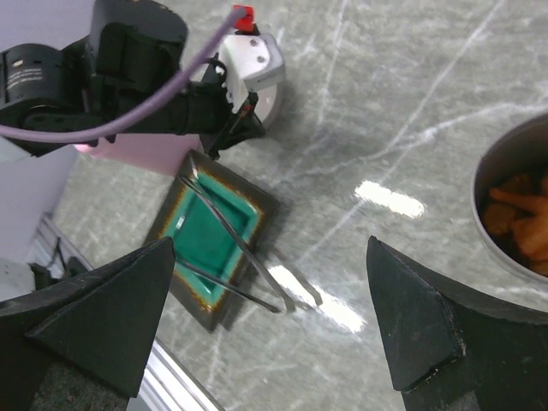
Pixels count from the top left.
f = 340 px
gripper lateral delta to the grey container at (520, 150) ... right: 178 millimetres
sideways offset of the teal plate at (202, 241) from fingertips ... left: 116 millimetres
